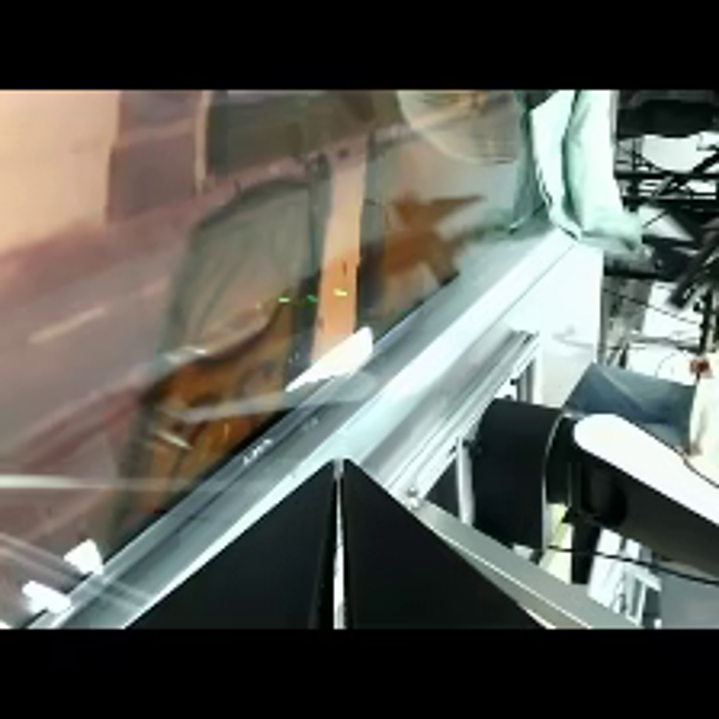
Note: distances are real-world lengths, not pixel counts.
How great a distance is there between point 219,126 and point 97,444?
17.8cm

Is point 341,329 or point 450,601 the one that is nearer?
point 450,601

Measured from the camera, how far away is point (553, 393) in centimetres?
104.7

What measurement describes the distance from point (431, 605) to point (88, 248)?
28.3 cm

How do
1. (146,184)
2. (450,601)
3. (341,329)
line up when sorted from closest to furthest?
(450,601), (146,184), (341,329)

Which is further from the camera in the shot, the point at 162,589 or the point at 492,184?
the point at 492,184

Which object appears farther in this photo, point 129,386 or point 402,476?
point 402,476

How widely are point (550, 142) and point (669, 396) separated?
542 mm

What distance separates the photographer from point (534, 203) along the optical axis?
86.8cm

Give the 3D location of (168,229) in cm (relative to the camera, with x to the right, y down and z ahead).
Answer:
(-8.4, -7.2, 39.1)

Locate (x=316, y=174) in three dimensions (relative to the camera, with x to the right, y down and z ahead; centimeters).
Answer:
(-1.2, -12.6, 49.4)

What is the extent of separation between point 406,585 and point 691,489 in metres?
0.619

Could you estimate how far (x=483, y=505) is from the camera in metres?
0.752

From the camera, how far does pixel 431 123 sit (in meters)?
0.620

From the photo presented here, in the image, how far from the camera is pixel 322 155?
1.624ft

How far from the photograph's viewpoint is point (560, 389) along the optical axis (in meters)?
1.069

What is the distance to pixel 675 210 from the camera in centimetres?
254.6

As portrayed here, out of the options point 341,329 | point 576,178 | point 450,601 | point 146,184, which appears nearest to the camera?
point 450,601

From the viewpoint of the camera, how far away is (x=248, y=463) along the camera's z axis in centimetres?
48.5

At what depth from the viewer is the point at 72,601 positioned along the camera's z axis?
0.380 metres

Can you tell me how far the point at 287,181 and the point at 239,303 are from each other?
83 mm

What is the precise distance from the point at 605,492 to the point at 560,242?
1.241ft

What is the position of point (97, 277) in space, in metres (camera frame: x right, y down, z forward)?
(-0.110, -0.044, 0.358)
